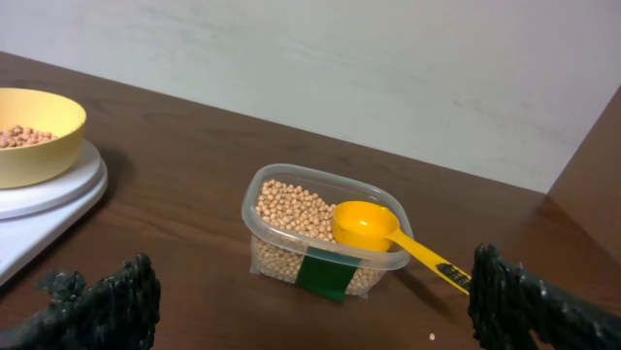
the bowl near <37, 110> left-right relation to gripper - Left.
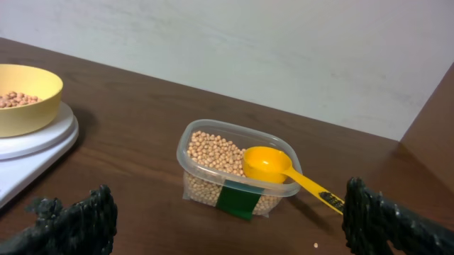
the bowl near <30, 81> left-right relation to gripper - Left.
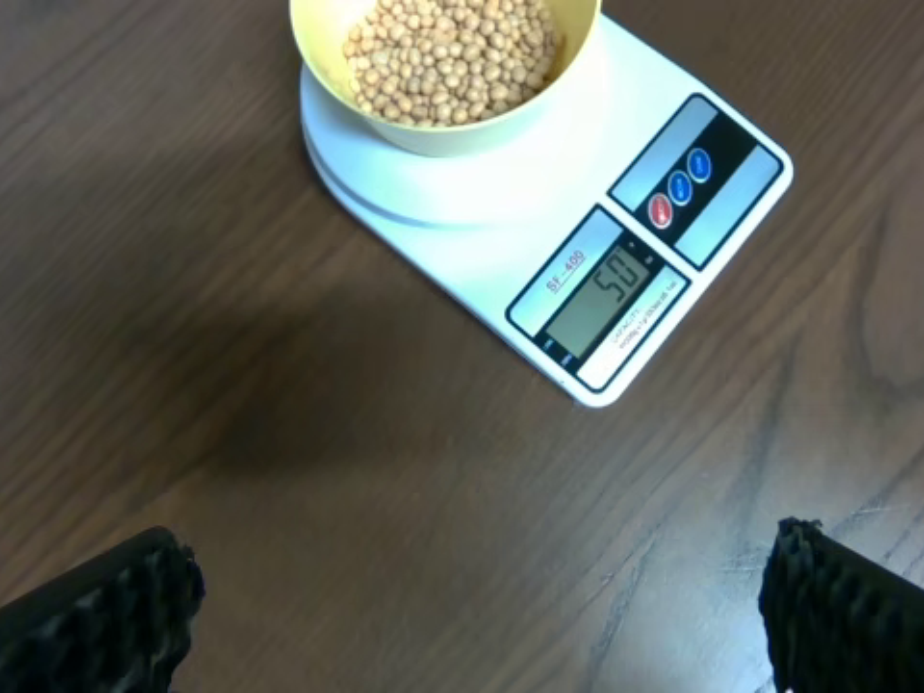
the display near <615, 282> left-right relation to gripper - Right.
